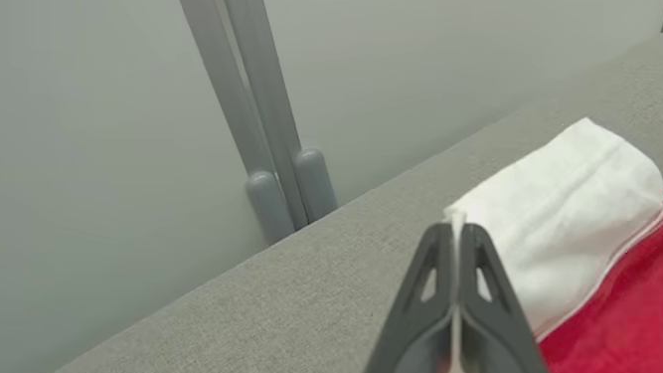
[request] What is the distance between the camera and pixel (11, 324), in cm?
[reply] roughly 58.9 cm
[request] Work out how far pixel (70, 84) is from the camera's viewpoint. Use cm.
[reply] roughly 49.6 cm
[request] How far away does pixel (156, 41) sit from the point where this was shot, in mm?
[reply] roughly 510 mm
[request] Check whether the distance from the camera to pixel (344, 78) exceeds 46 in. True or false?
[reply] false
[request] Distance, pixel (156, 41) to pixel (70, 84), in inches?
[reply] roughly 3.3 in
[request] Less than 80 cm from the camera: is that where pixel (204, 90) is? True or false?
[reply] true
